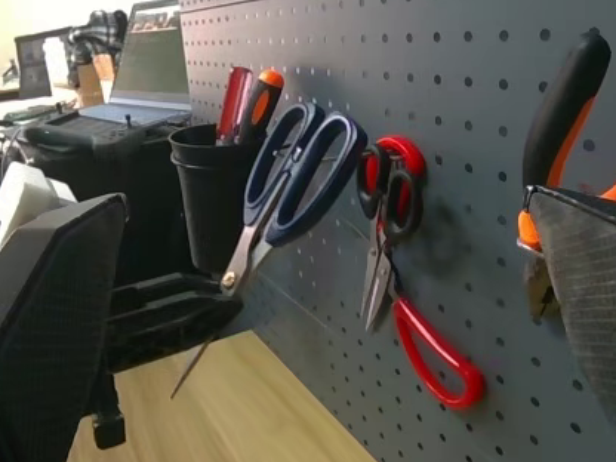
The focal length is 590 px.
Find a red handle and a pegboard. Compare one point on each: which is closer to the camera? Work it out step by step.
Red handle: at (410, 323), depth ≈ 37.8 cm
Pegboard: at (444, 54), depth ≈ 31.8 cm
Comparison: 31.8 < 37.8
Answer: pegboard
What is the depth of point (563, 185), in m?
0.261
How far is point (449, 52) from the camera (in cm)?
31.4
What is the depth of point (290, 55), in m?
0.481
